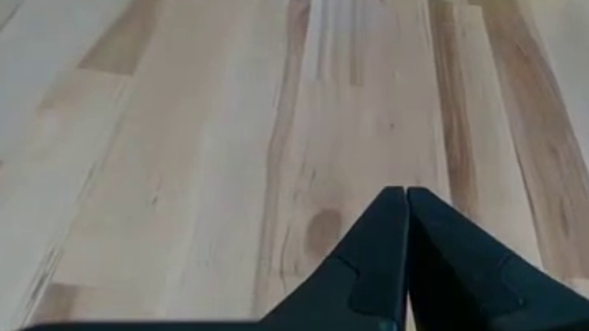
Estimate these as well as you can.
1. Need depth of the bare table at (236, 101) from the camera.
30.7 cm
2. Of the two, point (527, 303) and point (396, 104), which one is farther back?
point (396, 104)
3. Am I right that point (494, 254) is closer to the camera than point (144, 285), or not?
yes
